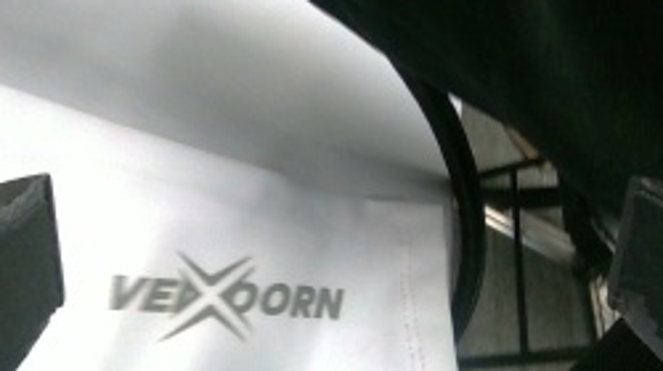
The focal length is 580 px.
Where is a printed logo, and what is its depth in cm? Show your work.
Position in the image: (200, 298)
Endpoints: (112, 296), (343, 296)
Size in the image = 343 − 112 = 231 px
True size ≈ 6.7 cm
Distance = focal length × true size ÷ size in the image = 580 × 6.7 ÷ 231 = 16.8 cm
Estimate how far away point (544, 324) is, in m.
1.17
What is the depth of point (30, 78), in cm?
17.5
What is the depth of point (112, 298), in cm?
14.5
